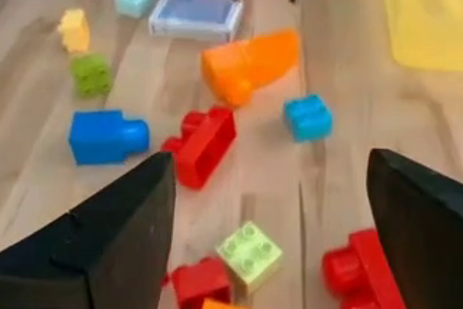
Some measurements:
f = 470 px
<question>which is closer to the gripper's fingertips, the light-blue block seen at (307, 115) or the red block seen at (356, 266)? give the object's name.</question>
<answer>red block</answer>
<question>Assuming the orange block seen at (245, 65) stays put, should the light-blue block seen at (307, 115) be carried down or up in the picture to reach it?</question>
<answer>up</answer>
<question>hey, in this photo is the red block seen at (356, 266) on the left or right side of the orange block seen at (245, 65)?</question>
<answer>right</answer>
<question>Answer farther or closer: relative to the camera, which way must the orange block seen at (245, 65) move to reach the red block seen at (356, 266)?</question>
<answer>closer</answer>
